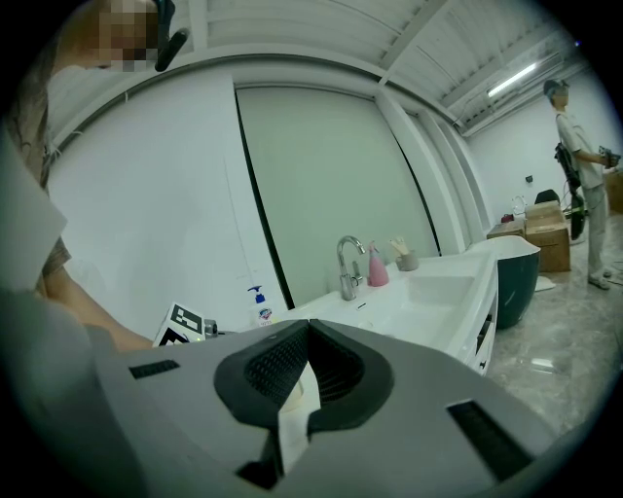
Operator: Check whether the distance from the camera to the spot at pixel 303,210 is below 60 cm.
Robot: No
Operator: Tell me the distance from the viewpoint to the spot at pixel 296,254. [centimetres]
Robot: 75 cm
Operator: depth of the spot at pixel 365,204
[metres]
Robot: 0.96 m
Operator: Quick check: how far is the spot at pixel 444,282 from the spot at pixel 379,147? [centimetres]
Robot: 129 cm
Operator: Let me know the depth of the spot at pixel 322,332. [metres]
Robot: 0.09 m
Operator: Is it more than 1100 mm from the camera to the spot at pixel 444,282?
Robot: No
